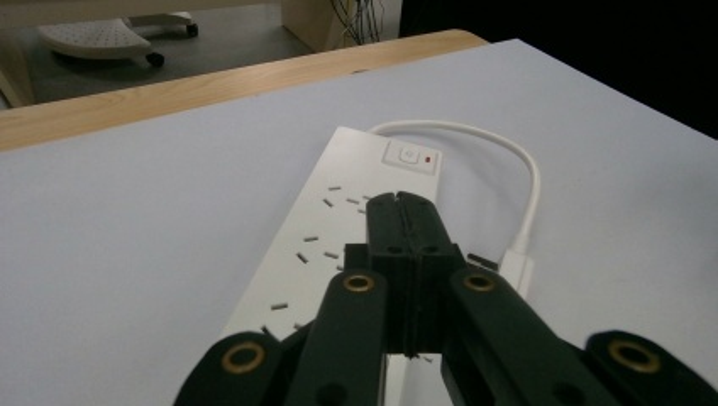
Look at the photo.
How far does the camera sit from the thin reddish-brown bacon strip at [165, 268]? I'd need a view that shows the thin reddish-brown bacon strip, and this one doesn't.
